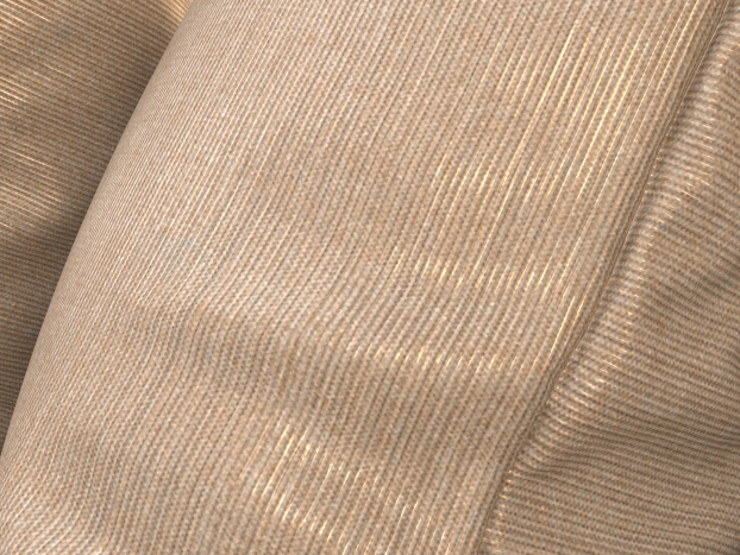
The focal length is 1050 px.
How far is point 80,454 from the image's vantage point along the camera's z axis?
322 millimetres

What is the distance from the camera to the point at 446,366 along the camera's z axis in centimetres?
29

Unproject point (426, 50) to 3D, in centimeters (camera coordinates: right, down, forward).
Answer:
(2, -7, 31)

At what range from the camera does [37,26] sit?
1.55 ft

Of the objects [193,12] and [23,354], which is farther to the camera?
[23,354]

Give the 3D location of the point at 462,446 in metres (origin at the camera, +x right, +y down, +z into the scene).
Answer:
(0.03, 0.05, 0.29)

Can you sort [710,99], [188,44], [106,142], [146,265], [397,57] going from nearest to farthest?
[710,99] → [397,57] → [146,265] → [188,44] → [106,142]

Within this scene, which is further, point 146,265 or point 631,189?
point 146,265

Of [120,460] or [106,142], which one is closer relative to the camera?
[120,460]

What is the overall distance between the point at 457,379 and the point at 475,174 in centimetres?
6

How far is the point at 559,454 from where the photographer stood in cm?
30

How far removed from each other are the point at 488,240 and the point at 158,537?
0.41 feet

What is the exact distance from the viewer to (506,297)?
30 centimetres

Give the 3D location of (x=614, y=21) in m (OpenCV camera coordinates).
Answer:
(0.07, -0.07, 0.30)

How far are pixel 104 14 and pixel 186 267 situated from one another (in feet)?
0.66

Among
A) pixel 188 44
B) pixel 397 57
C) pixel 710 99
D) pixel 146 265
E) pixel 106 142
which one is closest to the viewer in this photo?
pixel 710 99

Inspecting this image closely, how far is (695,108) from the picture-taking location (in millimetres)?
295

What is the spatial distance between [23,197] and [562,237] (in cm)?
29

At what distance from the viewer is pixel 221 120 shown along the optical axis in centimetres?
34

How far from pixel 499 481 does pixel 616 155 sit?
0.10 meters

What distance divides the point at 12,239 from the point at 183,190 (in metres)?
0.19

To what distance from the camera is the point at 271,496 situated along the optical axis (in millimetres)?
294

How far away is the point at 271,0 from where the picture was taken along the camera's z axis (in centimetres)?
35
